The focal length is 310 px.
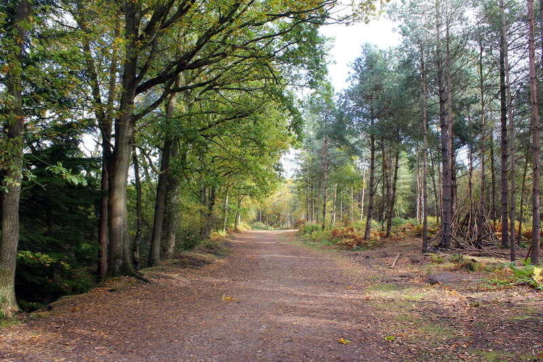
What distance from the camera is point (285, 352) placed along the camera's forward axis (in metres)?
3.96

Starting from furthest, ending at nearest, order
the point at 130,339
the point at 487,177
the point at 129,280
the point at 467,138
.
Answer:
the point at 487,177, the point at 467,138, the point at 129,280, the point at 130,339

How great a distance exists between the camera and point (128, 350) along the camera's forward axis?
4.05 meters

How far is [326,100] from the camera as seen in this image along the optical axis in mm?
10359

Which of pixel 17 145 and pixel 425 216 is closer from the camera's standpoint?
pixel 17 145

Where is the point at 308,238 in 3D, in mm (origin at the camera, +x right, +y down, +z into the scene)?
(3213, 4952, 26500)

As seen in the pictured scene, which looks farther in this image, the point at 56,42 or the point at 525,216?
the point at 525,216

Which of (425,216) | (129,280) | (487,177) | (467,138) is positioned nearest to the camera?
(129,280)

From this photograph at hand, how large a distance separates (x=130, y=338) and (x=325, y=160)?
2180 centimetres

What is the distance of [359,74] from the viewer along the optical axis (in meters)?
18.1

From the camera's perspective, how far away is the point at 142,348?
4160mm

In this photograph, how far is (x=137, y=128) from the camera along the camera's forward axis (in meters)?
11.0

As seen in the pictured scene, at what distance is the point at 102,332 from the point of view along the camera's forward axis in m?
4.70

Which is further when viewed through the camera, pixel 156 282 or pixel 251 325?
pixel 156 282

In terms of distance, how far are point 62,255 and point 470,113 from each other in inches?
843

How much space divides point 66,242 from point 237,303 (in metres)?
6.45

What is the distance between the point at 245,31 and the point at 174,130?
376cm

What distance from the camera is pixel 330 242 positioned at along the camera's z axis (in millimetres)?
21031

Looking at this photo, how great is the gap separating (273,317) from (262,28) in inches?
318

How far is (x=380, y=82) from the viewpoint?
1717 cm

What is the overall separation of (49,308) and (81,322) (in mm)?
1349

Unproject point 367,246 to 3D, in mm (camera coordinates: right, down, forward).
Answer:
(5357, 3634, 17016)

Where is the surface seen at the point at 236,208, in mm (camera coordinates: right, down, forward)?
(-3004, 2392, 26219)
